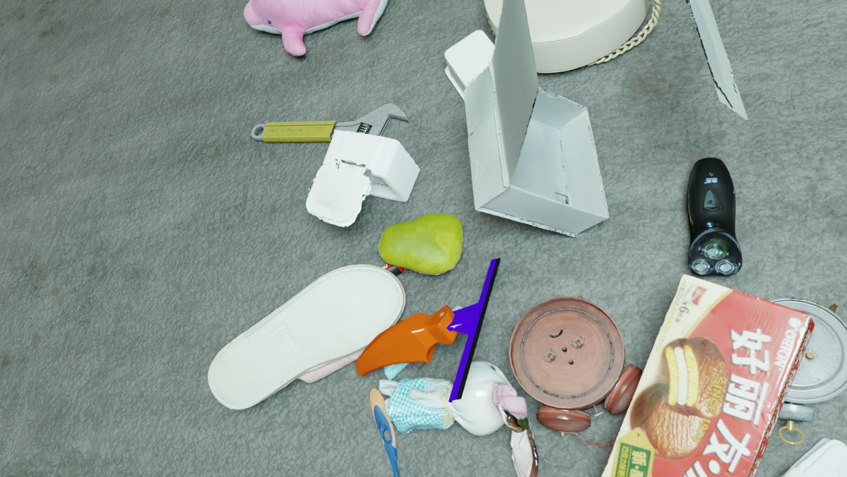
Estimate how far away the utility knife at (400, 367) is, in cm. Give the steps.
Edges: (385, 374), (461, 308)
Actual span across the view ≈ 12.7 cm
Apparent span = √((461 - 385)² + (374 - 308)²) = 101 px
Focal length ≈ 610 px
Depth = focal length · actual span / apparent span = 610 · 12.7 / 101 = 76.7 cm
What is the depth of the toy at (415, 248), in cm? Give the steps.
Edges: (378, 244), (462, 244)
Actual span across the view ≈ 10.8 cm
Apparent span = 462 - 378 = 84 px
Depth = focal length · actual span / apparent span = 610 · 10.8 / 84 = 78.4 cm
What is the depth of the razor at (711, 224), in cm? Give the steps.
Edges: (711, 157), (716, 275)
Actual span across the view ≈ 13.0 cm
Apparent span = √((716 - 711)² + (275 - 157)²) = 118 px
Depth = focal length · actual span / apparent span = 610 · 13.0 / 118 = 67.2 cm
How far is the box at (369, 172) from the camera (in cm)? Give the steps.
Edges: (382, 136), (345, 227)
Actual span across the view ≈ 13.1 cm
Apparent span = √((382 - 345)² + (227 - 136)²) = 98 px
Depth = focal length · actual span / apparent span = 610 · 13.1 / 98 = 81.5 cm
